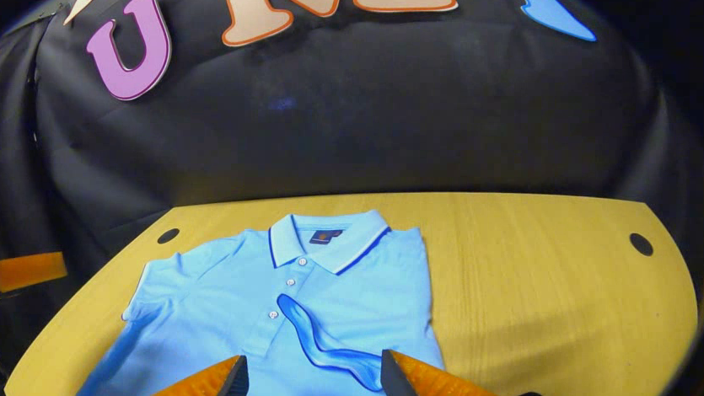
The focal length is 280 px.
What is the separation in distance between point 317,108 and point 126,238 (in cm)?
65.5

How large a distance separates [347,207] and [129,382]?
0.414 m

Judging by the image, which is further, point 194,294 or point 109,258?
point 109,258

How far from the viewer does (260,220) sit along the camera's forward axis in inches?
17.25

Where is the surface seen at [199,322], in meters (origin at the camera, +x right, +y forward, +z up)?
(-0.169, 0.236, -0.153)

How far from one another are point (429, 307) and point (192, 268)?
32.8 centimetres

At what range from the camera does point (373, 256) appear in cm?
31.0

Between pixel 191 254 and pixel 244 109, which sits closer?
pixel 191 254

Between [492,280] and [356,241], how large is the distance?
0.174 metres

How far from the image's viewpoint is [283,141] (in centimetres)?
43.3

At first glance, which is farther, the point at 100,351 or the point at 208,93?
the point at 208,93

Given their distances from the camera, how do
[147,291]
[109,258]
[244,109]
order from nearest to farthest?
[147,291] → [244,109] → [109,258]

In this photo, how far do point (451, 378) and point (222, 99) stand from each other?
49.6cm

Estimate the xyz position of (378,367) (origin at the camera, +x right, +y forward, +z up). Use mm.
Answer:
(25, 164, -141)

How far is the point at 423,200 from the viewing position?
1.345 feet

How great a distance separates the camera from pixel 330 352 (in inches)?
7.06

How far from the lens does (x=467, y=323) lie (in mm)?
196

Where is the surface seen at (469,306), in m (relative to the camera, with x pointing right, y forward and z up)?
(0.112, 0.214, -0.106)

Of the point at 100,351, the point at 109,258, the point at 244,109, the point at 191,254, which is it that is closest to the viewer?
the point at 100,351

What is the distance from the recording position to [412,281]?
0.255 meters

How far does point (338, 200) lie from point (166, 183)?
0.407 meters

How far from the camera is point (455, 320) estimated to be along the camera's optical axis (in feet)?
0.662

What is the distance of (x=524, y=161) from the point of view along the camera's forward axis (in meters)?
0.371
